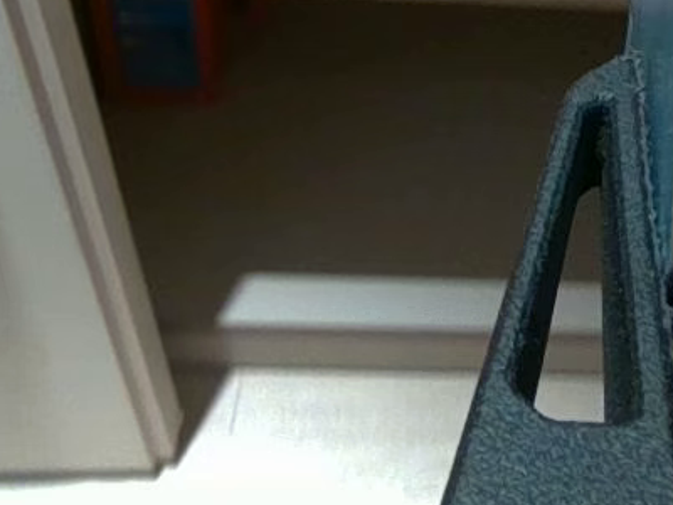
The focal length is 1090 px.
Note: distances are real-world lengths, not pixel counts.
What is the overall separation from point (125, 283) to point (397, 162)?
1.145 ft

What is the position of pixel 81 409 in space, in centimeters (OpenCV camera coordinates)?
(-17.9, 11.2, 84.6)

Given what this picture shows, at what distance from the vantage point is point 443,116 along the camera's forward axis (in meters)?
1.07

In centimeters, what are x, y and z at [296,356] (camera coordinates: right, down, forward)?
(-3.0, 8.7, 96.3)

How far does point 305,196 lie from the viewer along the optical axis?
101.6 cm

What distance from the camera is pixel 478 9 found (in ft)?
3.82

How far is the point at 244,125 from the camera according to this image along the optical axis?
1.07 meters

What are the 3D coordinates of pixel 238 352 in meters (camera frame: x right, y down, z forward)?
(-0.079, 0.083, 0.964)

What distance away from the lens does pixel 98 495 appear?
0.91m

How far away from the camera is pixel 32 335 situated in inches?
30.84

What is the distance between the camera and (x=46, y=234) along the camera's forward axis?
711 mm

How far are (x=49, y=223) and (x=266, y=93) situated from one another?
43.7cm

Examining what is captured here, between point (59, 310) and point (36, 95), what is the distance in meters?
0.18

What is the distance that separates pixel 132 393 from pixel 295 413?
0.530 ft

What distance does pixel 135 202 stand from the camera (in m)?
1.02

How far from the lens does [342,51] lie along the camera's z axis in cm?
113.3

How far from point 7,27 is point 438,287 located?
460 millimetres
